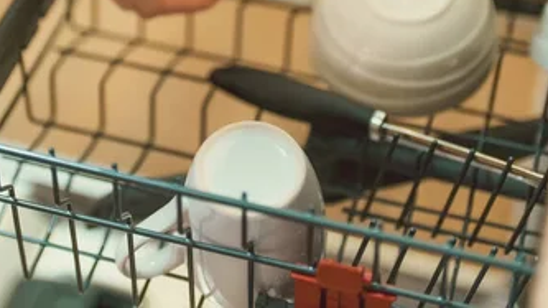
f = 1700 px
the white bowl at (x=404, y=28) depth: 1.35 m
